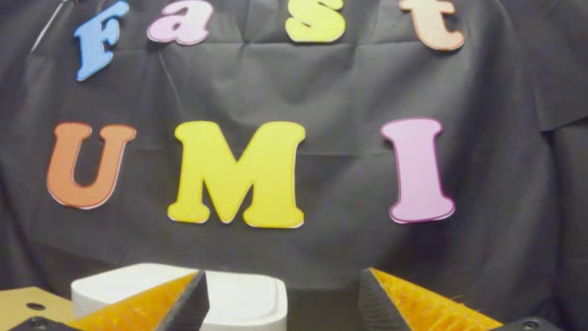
The image puts point column 498, row 194 at a depth of 564 mm.
The image puts point column 139, row 257 at a depth of 580 mm.
The image puts point column 343, row 53 at a depth of 588 mm.
The image puts point column 322, row 255 at a depth of 580 mm.
